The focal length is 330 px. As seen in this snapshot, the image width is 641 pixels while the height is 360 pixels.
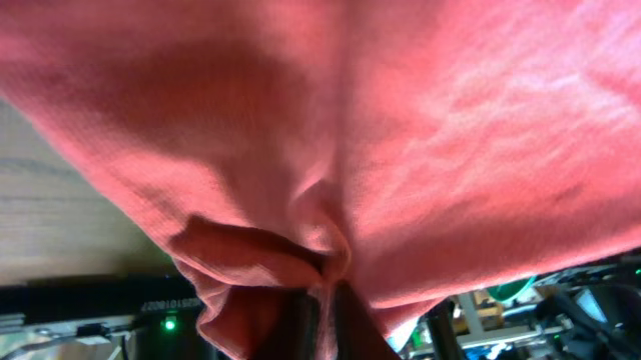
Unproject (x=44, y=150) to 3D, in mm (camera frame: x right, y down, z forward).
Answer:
(-112, -12, 129)

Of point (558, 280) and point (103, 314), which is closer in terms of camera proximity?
point (103, 314)

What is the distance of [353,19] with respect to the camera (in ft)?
0.34

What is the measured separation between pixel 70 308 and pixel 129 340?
1.96 inches

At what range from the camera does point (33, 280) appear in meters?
0.23

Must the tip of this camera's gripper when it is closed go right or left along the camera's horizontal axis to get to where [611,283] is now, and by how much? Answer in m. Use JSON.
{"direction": "right", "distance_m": 0.349}

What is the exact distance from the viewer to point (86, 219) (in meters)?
0.18

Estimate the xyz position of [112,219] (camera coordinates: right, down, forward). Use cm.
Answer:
(-11.7, 2.2, 18.1)

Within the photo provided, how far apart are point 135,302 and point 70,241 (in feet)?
0.27

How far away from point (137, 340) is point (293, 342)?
0.26 m

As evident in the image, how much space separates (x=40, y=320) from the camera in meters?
0.24

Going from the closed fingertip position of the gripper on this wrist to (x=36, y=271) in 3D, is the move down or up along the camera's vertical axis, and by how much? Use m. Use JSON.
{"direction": "down", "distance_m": 0.029}

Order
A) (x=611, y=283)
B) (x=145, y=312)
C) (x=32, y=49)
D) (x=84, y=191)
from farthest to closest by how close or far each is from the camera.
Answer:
(x=611, y=283)
(x=145, y=312)
(x=84, y=191)
(x=32, y=49)

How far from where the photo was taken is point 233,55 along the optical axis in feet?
0.34

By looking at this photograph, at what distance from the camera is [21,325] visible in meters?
0.24

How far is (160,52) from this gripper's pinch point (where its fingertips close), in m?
0.09

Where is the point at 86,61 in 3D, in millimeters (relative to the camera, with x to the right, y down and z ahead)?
(-68, -34, 93)

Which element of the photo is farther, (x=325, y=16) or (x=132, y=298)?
(x=132, y=298)

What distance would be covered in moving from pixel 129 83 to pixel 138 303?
0.22 m

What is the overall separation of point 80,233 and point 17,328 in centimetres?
12.4

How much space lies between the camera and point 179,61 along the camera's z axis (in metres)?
0.10

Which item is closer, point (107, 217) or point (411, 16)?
point (411, 16)

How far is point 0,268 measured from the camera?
210mm

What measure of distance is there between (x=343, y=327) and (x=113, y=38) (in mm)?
99

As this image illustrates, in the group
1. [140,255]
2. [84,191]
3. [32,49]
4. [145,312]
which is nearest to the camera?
[32,49]

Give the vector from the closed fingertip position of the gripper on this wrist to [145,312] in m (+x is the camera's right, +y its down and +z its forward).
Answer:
(-0.138, 0.070, 0.158)

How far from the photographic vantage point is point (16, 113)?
0.11 m
